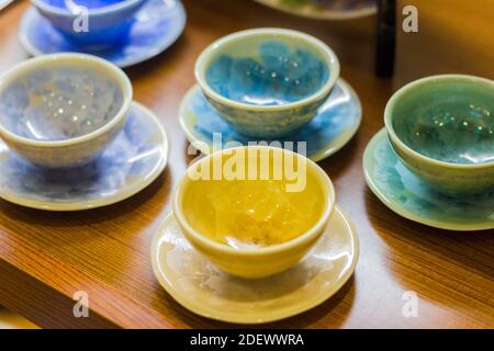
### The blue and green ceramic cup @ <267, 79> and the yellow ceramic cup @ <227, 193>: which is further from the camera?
The blue and green ceramic cup.

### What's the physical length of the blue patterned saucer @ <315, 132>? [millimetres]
Looks like 111 millimetres.

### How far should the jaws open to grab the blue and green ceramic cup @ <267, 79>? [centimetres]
It measures about 9.1 centimetres.

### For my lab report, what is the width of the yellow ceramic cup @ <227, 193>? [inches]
3.4 inches

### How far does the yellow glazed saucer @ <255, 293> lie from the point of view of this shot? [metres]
The camera is 0.627 metres from the yellow glazed saucer @ <255, 293>.

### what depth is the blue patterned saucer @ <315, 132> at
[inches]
I'd estimate 29.1 inches.

